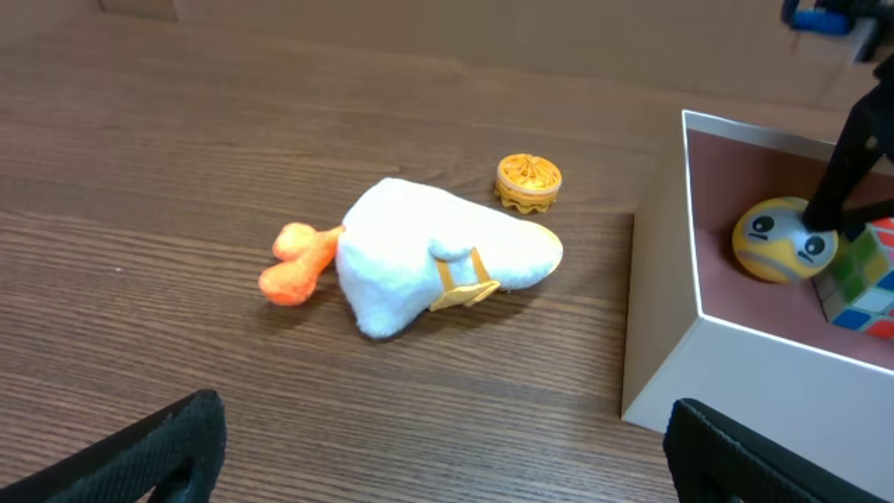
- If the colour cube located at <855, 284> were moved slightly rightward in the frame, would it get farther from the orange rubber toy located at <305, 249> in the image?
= yes
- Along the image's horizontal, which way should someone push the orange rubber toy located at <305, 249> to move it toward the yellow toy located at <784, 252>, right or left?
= right
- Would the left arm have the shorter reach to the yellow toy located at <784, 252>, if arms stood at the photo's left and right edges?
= no
